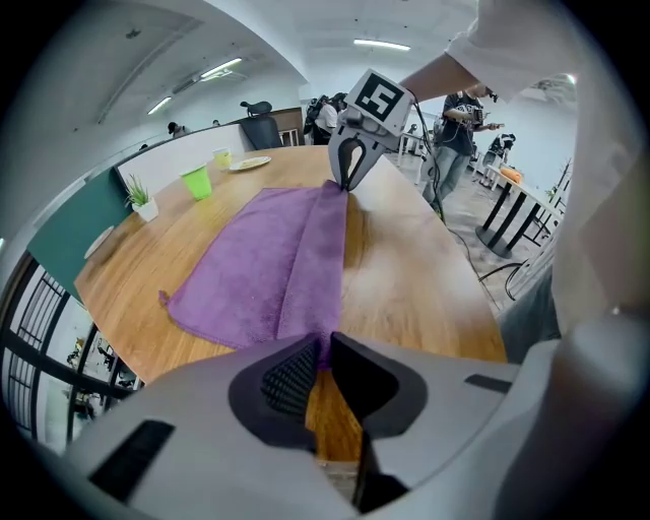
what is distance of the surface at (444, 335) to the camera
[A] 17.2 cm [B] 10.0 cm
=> B
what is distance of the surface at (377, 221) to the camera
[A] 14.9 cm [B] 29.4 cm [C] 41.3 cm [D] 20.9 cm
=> D
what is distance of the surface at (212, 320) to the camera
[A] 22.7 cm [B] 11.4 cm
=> B
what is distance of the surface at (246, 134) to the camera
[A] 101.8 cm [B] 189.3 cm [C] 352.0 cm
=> A
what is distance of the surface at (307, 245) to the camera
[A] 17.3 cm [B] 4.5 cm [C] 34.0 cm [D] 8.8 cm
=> A
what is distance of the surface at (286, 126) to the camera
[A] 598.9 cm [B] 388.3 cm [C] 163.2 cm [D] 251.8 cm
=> B
